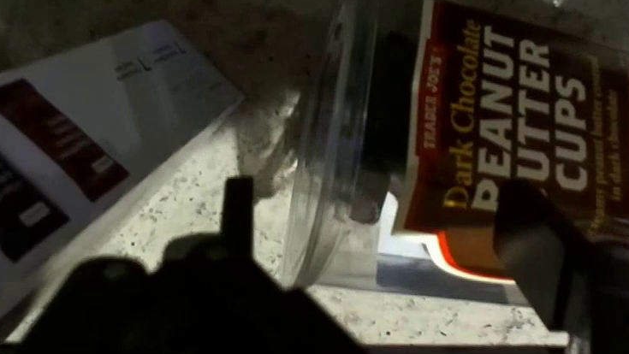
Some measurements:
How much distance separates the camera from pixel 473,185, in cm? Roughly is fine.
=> Roughly 18 cm.
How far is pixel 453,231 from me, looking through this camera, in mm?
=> Looks like 187 mm.
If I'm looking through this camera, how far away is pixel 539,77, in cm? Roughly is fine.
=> About 20 cm from the camera.
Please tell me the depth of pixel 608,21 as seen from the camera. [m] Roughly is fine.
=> Roughly 0.27 m.
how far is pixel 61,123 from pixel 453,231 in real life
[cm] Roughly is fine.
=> Somewhere around 12 cm.
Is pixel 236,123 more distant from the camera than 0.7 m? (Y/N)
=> N
